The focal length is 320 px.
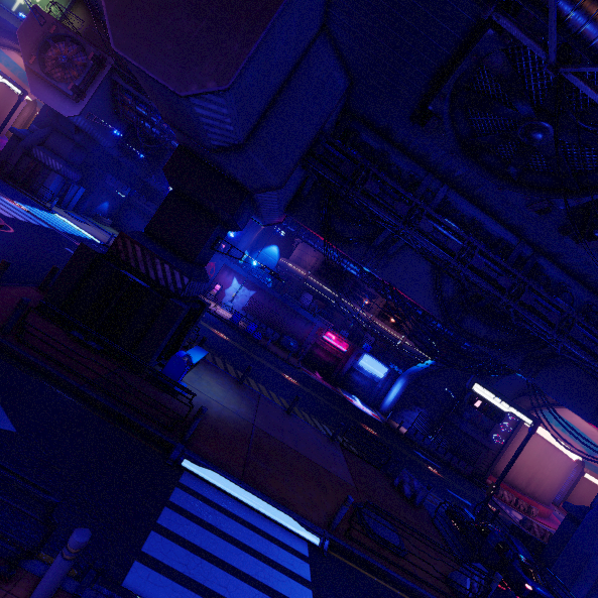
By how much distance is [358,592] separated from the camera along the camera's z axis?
7.85m

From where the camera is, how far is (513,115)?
26.2ft

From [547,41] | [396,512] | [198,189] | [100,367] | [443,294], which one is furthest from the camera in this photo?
[443,294]

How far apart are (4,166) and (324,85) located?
3244cm

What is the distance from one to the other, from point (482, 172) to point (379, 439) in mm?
20271

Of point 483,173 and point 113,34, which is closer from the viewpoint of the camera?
point 113,34

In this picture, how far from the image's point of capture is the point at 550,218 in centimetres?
1166

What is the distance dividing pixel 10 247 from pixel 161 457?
1363 centimetres

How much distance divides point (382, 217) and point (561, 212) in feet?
19.9

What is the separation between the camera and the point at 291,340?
114ft

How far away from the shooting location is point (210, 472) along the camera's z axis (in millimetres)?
8533

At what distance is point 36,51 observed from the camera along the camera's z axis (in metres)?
26.3

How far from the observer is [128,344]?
11255 mm

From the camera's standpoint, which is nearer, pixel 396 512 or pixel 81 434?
pixel 81 434

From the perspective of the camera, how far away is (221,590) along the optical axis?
19.2ft

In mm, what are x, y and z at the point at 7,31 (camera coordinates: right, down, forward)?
(-29580, -27100, 34331)

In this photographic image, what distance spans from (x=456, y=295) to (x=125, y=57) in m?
15.6

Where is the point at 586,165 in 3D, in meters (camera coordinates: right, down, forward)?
(7.46, -3.44, 8.25)

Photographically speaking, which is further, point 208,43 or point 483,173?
point 483,173

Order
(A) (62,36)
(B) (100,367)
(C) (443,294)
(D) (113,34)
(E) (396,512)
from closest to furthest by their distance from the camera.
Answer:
(D) (113,34)
(B) (100,367)
(E) (396,512)
(C) (443,294)
(A) (62,36)

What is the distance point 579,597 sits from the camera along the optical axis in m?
14.8

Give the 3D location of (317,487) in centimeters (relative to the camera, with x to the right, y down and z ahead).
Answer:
(64, 660, 1109)

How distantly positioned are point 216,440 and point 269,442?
2746 mm
